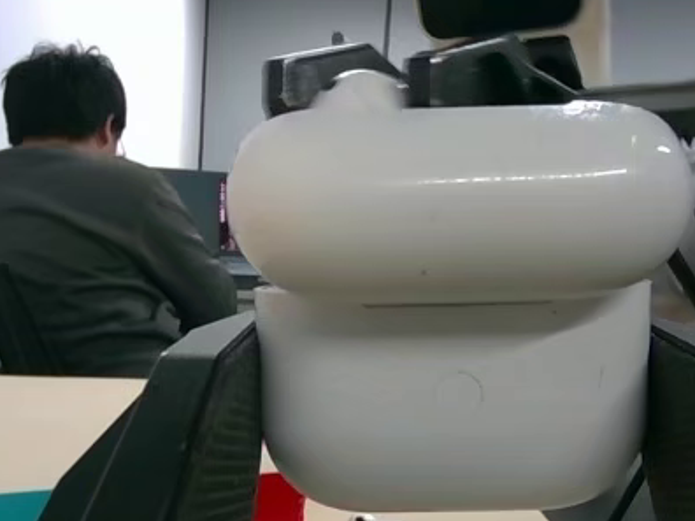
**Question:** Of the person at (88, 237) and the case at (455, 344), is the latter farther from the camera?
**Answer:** No

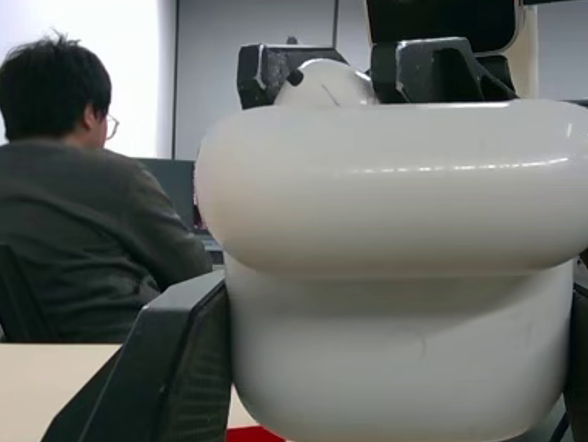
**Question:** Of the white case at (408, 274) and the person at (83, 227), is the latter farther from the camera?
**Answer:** Yes

